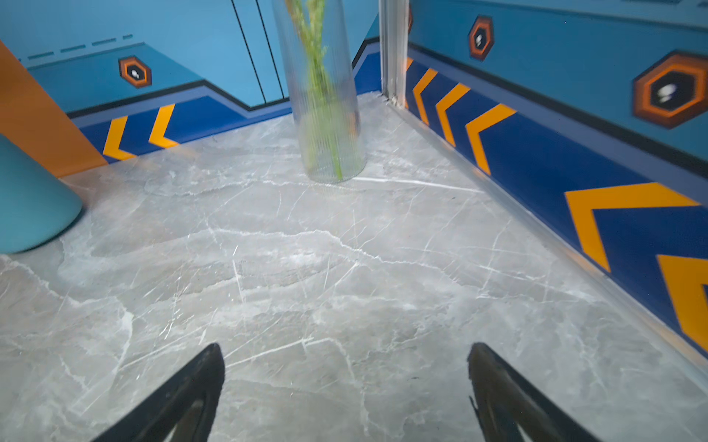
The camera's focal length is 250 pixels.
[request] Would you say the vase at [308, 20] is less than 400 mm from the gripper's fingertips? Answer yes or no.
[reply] Yes
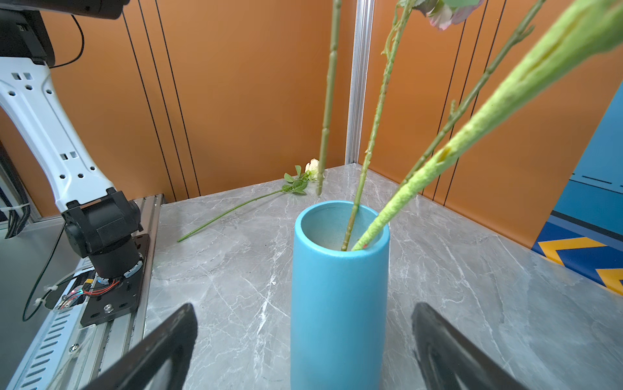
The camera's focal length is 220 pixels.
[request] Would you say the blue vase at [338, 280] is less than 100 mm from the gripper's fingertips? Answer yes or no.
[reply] Yes
